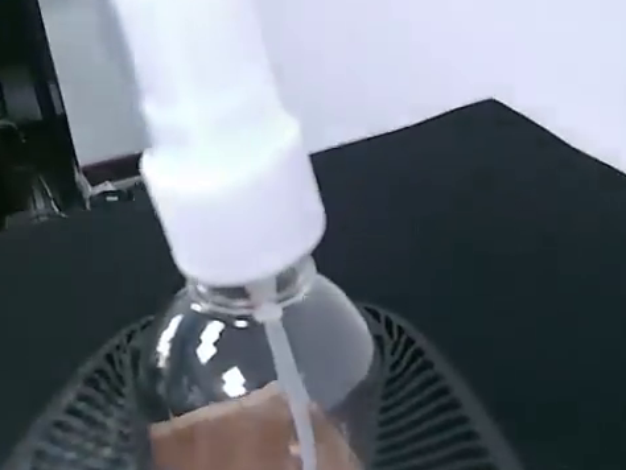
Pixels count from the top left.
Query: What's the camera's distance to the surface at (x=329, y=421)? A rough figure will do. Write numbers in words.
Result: ten centimetres
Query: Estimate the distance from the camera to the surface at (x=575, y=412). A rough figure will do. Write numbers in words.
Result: twenty-five centimetres
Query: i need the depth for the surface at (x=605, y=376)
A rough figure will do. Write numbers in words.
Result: twenty-six centimetres
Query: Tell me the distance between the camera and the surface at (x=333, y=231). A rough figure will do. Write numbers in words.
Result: thirty-five centimetres
